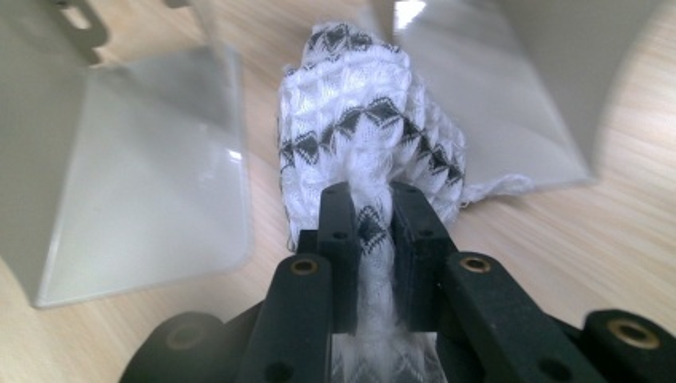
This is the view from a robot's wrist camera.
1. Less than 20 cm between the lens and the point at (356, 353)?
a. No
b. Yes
b
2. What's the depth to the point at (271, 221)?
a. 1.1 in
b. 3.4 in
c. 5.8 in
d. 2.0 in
c
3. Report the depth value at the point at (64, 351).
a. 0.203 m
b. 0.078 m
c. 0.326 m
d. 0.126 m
d
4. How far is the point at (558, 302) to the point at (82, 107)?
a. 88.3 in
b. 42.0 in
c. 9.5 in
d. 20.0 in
c
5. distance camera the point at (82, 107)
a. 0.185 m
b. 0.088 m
a
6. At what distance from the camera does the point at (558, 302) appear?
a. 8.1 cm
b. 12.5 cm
b
